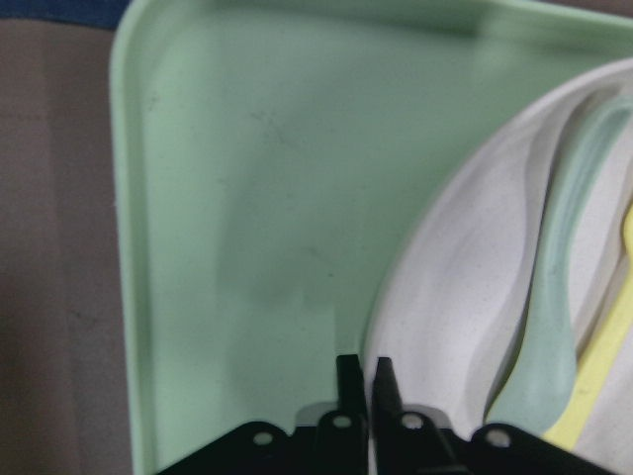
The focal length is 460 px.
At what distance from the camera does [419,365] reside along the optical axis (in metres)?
0.187

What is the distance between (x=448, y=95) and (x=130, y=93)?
0.380ft

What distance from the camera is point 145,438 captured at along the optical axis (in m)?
0.181

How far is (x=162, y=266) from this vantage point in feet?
0.538

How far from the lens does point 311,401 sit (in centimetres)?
20.0

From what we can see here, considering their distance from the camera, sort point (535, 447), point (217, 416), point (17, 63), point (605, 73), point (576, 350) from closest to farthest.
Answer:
point (535, 447) < point (17, 63) < point (605, 73) < point (217, 416) < point (576, 350)

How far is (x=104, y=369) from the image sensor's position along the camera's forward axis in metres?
0.170

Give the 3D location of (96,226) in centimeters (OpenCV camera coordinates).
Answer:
(-7.7, -0.4, 15.7)

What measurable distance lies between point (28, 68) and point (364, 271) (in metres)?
0.135

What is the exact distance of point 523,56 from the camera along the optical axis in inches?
7.36

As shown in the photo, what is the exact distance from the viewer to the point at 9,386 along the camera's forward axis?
0.531 feet

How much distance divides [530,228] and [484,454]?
0.364ft

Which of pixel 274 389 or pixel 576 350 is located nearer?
pixel 274 389

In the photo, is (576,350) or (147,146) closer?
(147,146)

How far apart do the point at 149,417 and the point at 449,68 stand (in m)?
0.178

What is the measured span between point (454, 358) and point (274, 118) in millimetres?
122

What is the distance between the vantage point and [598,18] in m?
0.181

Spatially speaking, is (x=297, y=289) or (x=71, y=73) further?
(x=297, y=289)

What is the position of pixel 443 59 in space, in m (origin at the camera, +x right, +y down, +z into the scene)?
(0.045, -0.068, 0.176)

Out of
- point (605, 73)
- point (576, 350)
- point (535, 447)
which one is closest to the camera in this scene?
point (535, 447)

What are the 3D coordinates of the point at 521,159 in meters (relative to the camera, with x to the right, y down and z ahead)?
(0.075, -0.029, 0.175)

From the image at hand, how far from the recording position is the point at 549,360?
205 millimetres

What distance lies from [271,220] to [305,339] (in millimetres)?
54
